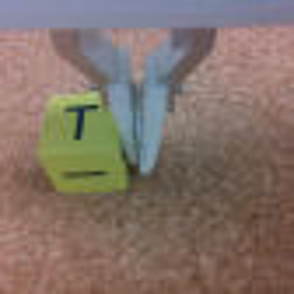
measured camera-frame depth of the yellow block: 16 cm
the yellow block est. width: 4 cm
